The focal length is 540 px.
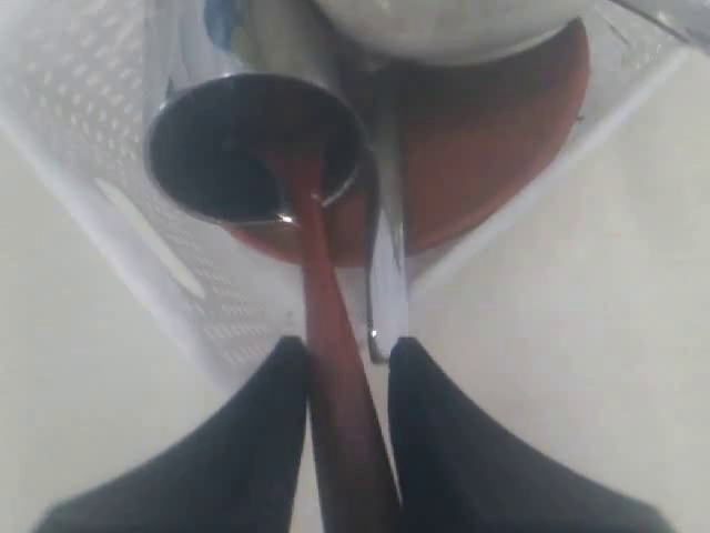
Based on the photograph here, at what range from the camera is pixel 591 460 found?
0.218 metres

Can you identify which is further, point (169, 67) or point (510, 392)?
point (510, 392)

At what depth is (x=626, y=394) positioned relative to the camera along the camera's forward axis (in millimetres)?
222

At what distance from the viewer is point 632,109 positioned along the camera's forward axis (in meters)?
0.249

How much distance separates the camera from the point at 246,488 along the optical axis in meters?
0.061

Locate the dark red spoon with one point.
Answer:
(318, 272)

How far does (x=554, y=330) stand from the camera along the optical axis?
230 mm

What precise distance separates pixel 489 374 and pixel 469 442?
16.0 centimetres

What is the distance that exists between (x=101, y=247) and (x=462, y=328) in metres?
0.166

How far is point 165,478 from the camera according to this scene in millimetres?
63

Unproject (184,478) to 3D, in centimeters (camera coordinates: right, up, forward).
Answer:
(-1.9, -2.7, 6.3)

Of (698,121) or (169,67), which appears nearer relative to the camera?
(169,67)

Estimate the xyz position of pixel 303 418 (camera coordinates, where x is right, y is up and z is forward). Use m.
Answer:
(-0.010, -0.034, 0.105)

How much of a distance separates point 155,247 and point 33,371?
7.3 cm

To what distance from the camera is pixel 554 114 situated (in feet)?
0.579

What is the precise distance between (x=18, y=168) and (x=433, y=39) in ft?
0.705

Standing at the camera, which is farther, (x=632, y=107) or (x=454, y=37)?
(x=632, y=107)

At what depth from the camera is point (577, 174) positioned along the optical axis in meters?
0.244
